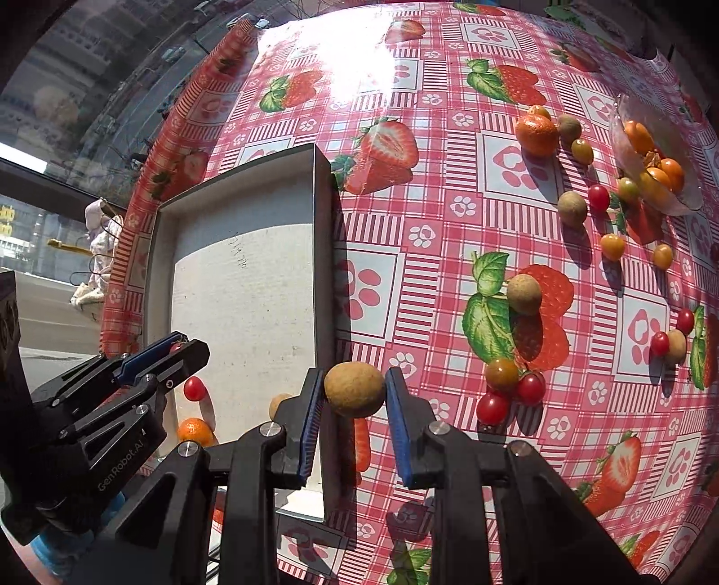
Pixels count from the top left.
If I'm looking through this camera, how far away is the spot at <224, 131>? Approx. 28.6 cm
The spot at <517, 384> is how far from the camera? Approx. 14.8 cm
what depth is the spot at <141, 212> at Approx. 25.5 cm
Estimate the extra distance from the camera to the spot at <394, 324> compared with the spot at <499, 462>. Approx. 13.2 cm
